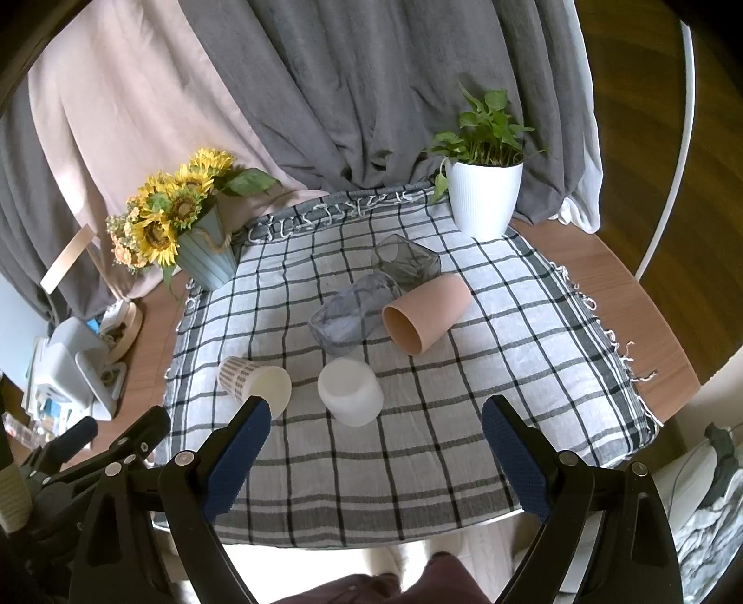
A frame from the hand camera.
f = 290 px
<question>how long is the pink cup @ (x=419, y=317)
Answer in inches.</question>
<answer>4.8in</answer>
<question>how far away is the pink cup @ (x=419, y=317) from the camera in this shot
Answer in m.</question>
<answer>0.322m</answer>
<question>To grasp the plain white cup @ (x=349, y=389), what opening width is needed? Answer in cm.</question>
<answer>6.0cm</answer>
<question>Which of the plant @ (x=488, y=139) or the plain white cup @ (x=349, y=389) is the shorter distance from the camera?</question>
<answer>The plain white cup</answer>
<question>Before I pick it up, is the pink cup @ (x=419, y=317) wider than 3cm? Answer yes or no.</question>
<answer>Yes</answer>
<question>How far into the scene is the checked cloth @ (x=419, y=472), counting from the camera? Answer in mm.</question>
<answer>274mm</answer>
